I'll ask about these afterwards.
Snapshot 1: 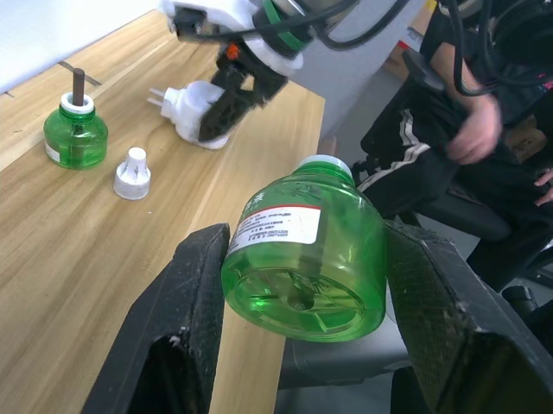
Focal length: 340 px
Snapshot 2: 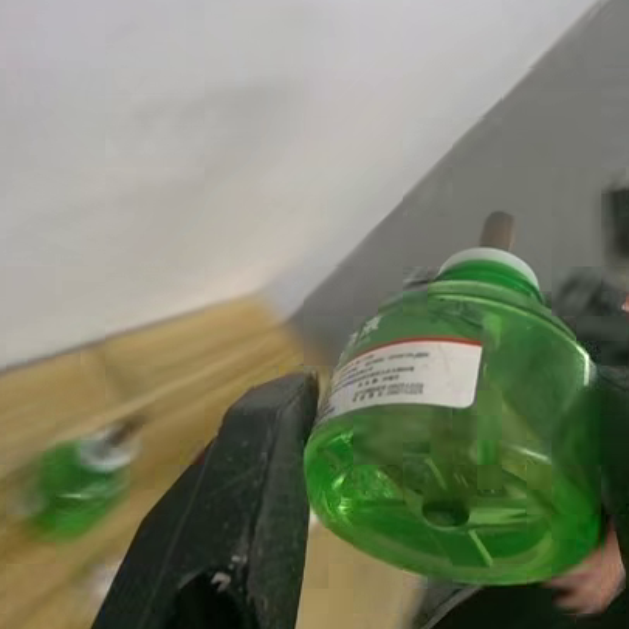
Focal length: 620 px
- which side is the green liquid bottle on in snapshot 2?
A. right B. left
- A
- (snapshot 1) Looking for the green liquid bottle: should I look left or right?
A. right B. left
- B
